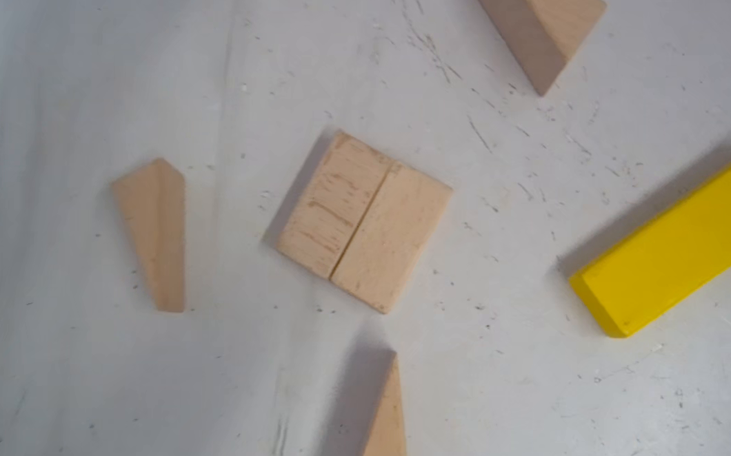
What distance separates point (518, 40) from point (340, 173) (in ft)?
0.32

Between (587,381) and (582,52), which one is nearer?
(587,381)

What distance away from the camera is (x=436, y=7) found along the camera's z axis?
247 millimetres

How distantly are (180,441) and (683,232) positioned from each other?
23.5 centimetres

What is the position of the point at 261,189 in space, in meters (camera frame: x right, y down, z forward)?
(-0.053, -0.017, 0.229)

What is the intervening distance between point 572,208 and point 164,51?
214mm

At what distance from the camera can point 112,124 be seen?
0.782ft

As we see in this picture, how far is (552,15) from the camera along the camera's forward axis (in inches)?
8.40

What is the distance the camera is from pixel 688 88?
23.5 cm

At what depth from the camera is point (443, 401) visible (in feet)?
0.68

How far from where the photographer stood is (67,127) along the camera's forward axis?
239mm

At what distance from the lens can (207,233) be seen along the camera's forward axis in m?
0.23

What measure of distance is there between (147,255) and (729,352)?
0.25 meters

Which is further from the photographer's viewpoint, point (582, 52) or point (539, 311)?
point (582, 52)

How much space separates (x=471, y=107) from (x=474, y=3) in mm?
49

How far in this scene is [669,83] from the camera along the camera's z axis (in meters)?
0.24

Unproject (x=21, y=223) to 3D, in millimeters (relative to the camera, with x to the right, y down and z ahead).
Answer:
(-185, -3, 229)

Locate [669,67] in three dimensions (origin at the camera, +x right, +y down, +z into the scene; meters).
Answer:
(0.132, -0.065, 0.238)

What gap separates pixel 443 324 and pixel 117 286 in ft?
0.53

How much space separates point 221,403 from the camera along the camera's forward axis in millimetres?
209
